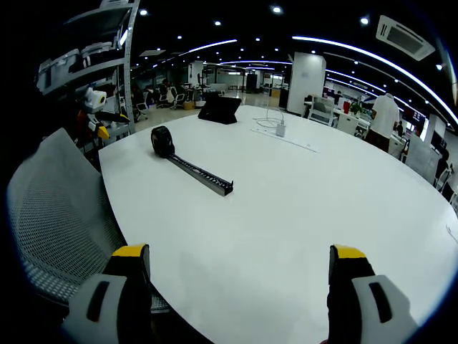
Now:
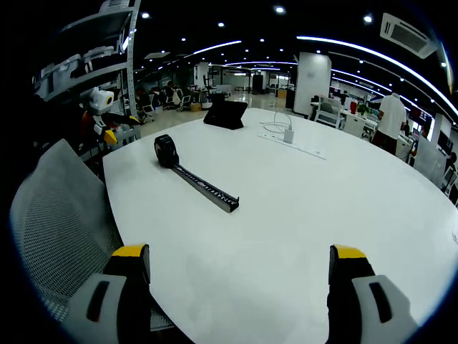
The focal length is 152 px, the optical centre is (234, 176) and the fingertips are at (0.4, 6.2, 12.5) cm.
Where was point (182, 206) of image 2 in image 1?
[178, 191]
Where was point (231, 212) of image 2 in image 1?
[225, 195]
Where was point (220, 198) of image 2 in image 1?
[214, 182]
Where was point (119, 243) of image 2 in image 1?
[117, 232]
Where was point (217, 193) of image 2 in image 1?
[212, 178]
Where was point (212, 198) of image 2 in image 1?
[207, 183]
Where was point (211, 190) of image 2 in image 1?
[206, 176]
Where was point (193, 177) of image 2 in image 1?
[189, 165]
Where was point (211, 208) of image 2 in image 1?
[206, 194]
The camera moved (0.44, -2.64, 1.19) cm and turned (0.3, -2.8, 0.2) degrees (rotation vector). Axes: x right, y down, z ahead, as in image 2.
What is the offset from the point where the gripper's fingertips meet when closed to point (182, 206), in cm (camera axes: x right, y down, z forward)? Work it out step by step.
Same point in image 1: (178, 191)
Lens distortion: small
With the camera's turn undone = (178, 191) rotated by (-0.3, 2.8, -0.2) degrees = (186, 192)
Shift in y = 192 - 206 = -14 px
Pixels from centre = 192 - 176 = 16 px
Depth = (focal length × move down - pixels from centre × move ahead) / shift = (152 × (-2.64) - 16 × 1.19) / (-14) = (-401.28 - 19.04) / (-14) = -420.32 / (-14) = 30.0 cm
Right of the camera ≈ -11.0 cm
Down from the camera ≈ 6.2 cm
Offset = (right, down, depth) - fingertips = (-11.0, 6.2, 30.0) - (0.4, 6.2, 12.5) = (-11.4, 0.0, 17.5) cm
If I closed now, would that point be between the fingertips? no
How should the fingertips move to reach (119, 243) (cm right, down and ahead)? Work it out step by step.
Same point in image 1: (117, 232)
Lens distortion: too large to triangulate
Depth by eye ≈ 21.2 cm
Right of the camera ≈ -22.7 cm
Down from the camera ≈ 13.2 cm
Offset = (right, down, depth) - fingertips = (-22.7, 13.2, 21.2) - (0.4, 6.2, 12.5) = (-23.1, 7.0, 8.7) cm
If I closed now, would that point be between the fingertips? no
